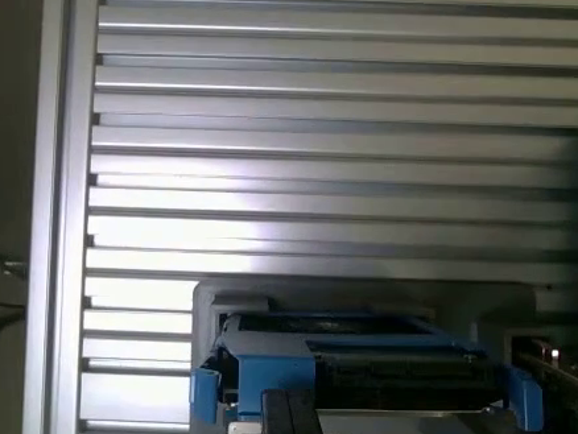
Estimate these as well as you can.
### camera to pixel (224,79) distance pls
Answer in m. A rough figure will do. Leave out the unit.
0.34

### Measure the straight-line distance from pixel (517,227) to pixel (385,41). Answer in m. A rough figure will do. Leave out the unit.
0.15

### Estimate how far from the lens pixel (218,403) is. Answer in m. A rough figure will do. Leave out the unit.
0.18

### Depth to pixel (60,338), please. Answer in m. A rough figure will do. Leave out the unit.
0.33

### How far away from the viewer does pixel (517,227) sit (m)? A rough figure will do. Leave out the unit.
0.34

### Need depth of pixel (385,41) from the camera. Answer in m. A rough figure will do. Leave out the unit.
0.34

